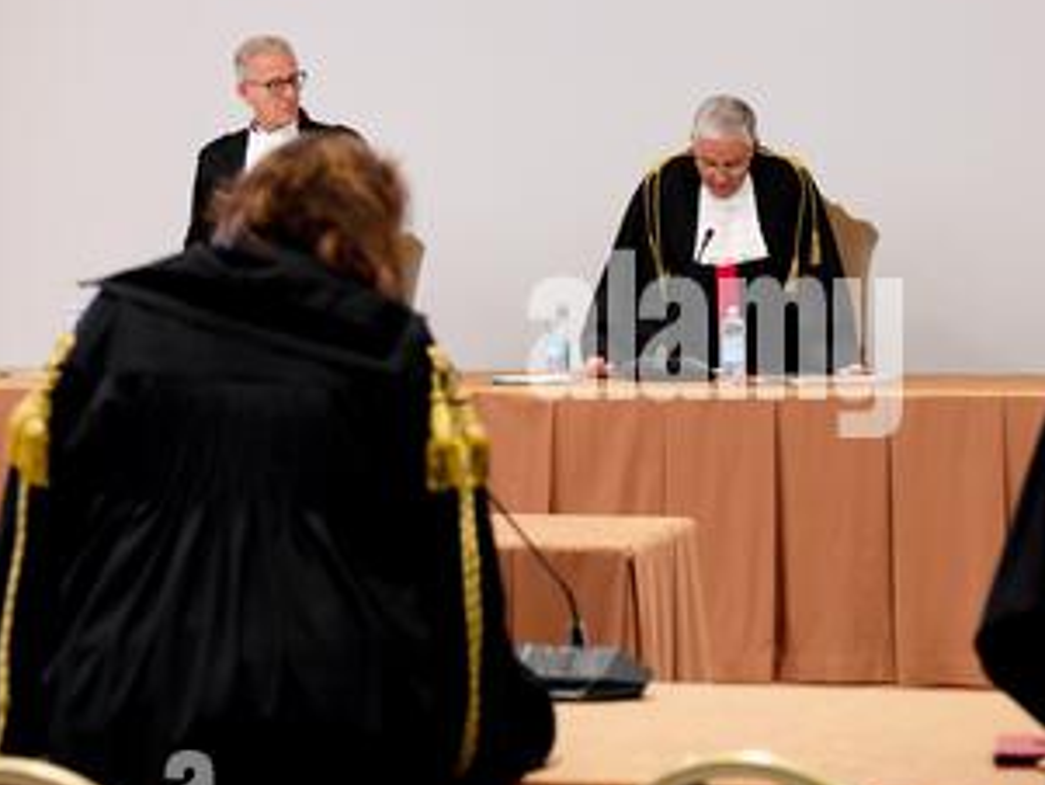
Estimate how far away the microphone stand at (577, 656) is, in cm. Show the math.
Opposite edges: (489, 497), (650, 681)
True span ≈ 38.5 cm
Span in pixels = √((650 - 489)² + (681 - 497)²) = 244 px
Focal length ≈ 2600 px
Depth = focal length · true span / span in pixels = 2600 · 38.5 / 244 = 410.2 cm
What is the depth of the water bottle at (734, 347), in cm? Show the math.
Opposite edges: (733, 305), (732, 379)
True span ≈ 22.9 cm
Span in pixels = √((733 - 732)² + (379 - 305)²) = 74 px
Depth = focal length · true span / span in pixels = 2600 · 22.9 / 74 = 804.6 cm
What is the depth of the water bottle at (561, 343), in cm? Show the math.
Opposite edges: (558, 307), (562, 373)
True span ≈ 20.8 cm
Span in pixels = √((562 - 558)² + (373 - 307)²) = 66 px
Depth = focal length · true span / span in pixels = 2600 · 20.8 / 66 = 819.4 cm
